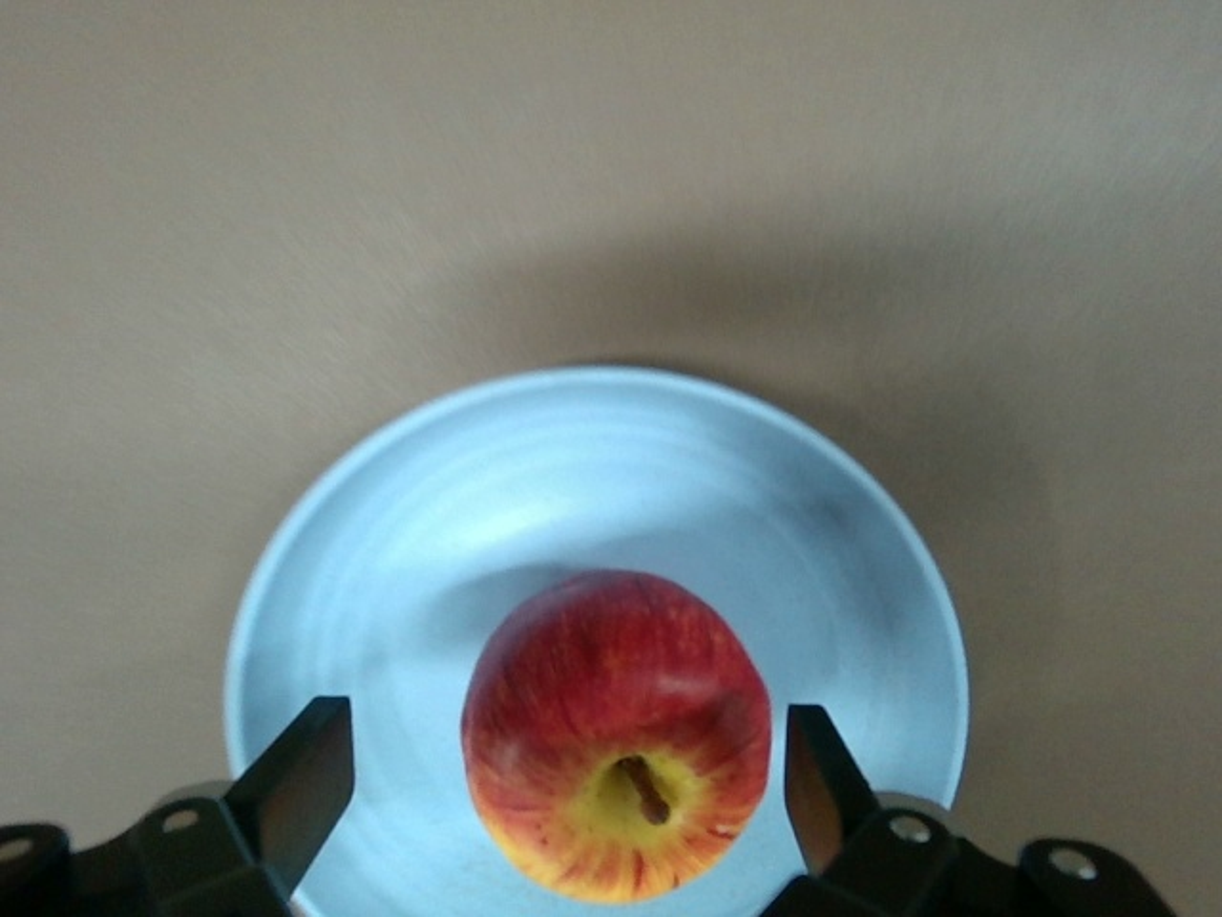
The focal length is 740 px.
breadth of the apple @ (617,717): 7 cm
